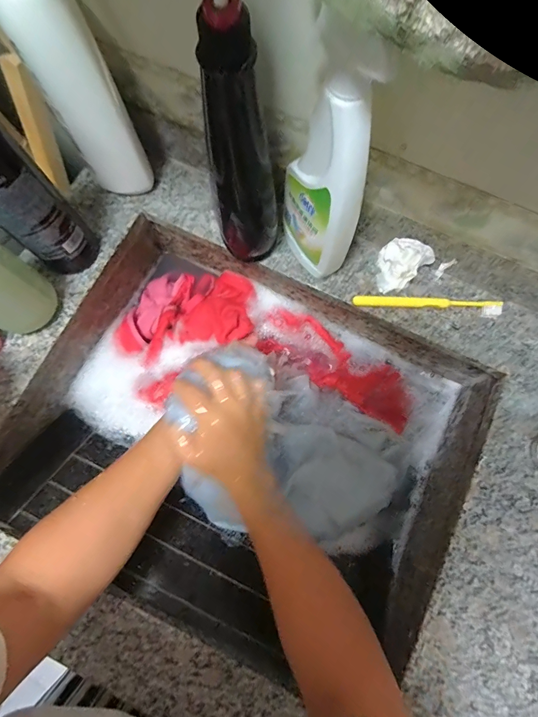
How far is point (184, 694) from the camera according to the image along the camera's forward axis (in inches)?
12.75

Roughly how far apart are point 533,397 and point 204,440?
37.5 centimetres

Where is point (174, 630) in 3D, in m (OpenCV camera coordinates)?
(-0.095, 0.273, 0.339)

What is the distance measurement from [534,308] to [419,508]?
0.967 feet

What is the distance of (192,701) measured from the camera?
322 mm

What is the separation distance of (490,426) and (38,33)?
0.570 meters

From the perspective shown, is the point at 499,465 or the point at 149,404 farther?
the point at 149,404

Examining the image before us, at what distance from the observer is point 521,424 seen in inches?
15.19

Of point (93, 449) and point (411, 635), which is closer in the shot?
point (411, 635)

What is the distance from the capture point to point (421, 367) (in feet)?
1.686

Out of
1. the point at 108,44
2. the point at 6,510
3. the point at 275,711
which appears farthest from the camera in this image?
the point at 6,510

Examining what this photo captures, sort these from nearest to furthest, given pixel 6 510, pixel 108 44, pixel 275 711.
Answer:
pixel 275 711 → pixel 108 44 → pixel 6 510

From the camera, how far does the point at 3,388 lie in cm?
40.3

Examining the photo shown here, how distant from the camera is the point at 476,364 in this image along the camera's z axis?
41.1cm

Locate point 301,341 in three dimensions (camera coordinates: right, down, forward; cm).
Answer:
(4.9, -2.4, 52.2)

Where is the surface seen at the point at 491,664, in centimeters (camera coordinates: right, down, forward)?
(22.0, 30.3, 32.6)

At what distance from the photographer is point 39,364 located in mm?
412

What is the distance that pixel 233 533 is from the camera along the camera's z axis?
42.6cm

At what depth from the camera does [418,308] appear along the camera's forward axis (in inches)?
16.59

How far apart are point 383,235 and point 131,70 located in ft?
1.066

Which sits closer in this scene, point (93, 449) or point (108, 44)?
point (108, 44)

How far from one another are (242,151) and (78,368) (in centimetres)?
35.0

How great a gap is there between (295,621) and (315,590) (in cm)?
3.0
